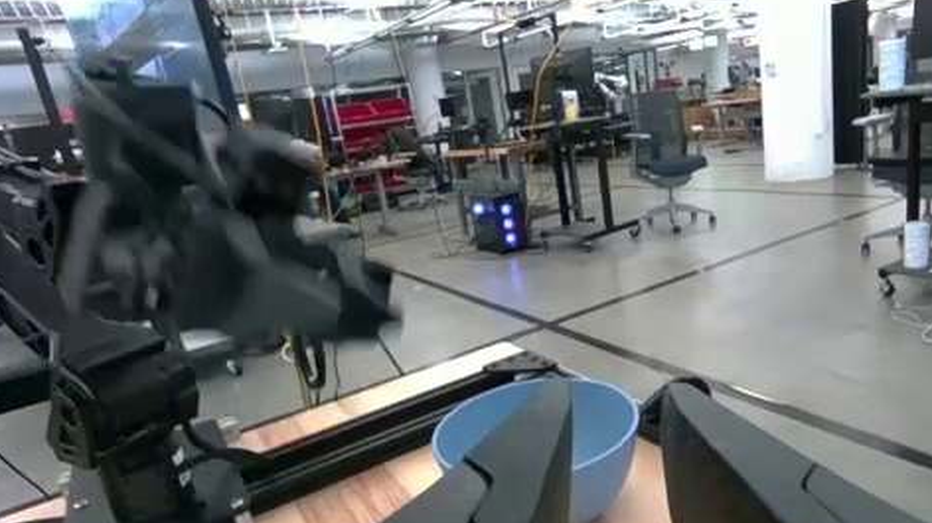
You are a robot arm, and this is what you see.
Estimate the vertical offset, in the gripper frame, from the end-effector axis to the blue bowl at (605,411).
Offset is 199 mm down.
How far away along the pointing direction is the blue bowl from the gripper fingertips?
Estimated 335 mm.
